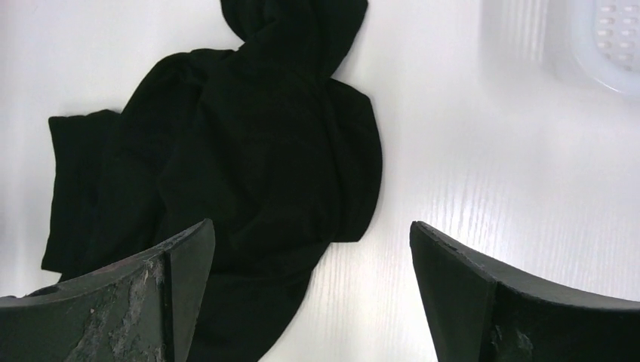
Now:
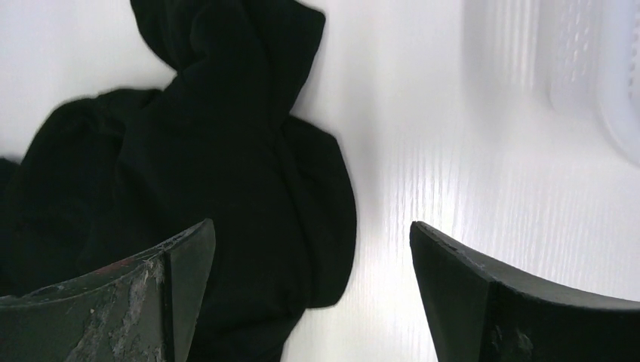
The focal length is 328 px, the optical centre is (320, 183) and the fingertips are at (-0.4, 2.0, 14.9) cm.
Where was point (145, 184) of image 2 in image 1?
[218, 118]
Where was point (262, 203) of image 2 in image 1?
[306, 142]
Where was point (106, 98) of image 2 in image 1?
[197, 52]
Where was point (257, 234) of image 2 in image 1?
[300, 167]
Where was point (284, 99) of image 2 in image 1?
[330, 62]
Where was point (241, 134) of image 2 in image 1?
[294, 85]
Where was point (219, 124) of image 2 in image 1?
[278, 75]
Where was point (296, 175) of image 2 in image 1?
[334, 123]
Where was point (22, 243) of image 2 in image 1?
[117, 168]
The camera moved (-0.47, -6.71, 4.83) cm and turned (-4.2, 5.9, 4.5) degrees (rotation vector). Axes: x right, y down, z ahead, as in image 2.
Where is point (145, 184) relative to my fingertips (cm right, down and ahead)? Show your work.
Match in image 1: (218, 118)
Lens distortion: small
With the camera's turn undone = (218, 118) rotated by (4.2, -5.9, -4.5) degrees = (171, 100)
Disparity in y = 100 - 184 = -84 px
Pixels from centre = 100 - 183 = -83 px
Depth = (focal length * move down - pixels from centre * move ahead) / disparity = (328 * (-6.71) - (-83) * 4.83) / (-84) = (-2200.88 - (-400.89)) / (-84) = -1799.99 / (-84) = 21.4 cm
Right of the camera: about -11.6 cm
Down from the camera: about 0.1 cm
Offset = (right, down, depth) - fingertips = (-11.6, 0.1, 21.4) - (-0.4, 2.0, 14.9) = (-11.2, -1.9, 6.5) cm
If I closed now, would that point be between the fingertips? no
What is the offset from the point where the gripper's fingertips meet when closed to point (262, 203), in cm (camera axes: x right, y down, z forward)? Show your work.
Match in image 1: (306, 142)
Lens distortion: small
With the camera's turn undone = (306, 142) rotated by (4.2, -5.9, -4.5) degrees = (267, 119)
Disparity in y = 119 - 203 = -84 px
Pixels from centre = 119 - 183 = -64 px
Depth = (focal length * move down - pixels from centre * move ahead) / disparity = (328 * (-6.71) - (-64) * 4.83) / (-84) = (-2200.88 - (-309.12)) / (-84) = -1891.76 / (-84) = 22.5 cm
Right of the camera = (x - centre x) * depth / focal length = (262 - 320) * 22.5 / 328 = -4.0 cm
Down from the camera = (y - centre y) * depth / focal length = (203 - 183) * 22.5 / 328 = 1.4 cm
Offset = (right, down, depth) - fingertips = (-4.0, 1.4, 22.5) - (-0.4, 2.0, 14.9) = (-3.6, -0.6, 7.6) cm
If I closed now, would that point be between the fingertips? no
